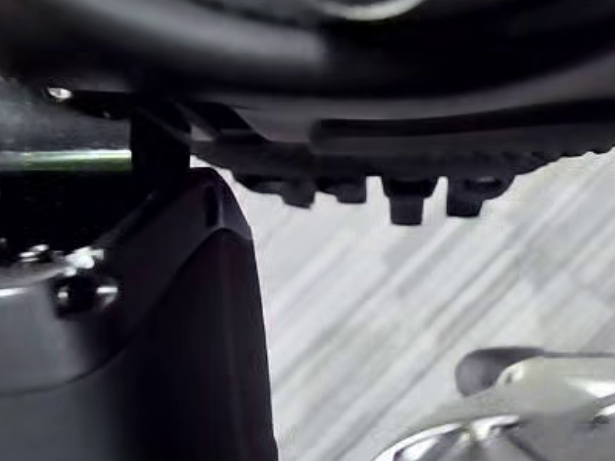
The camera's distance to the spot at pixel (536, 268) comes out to 559 millimeters.
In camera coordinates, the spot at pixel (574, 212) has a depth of 554 millimeters.
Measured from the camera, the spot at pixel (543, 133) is 55 millimeters away.
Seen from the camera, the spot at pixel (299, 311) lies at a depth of 641 millimeters.
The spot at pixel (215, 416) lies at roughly 60 millimeters from the camera.
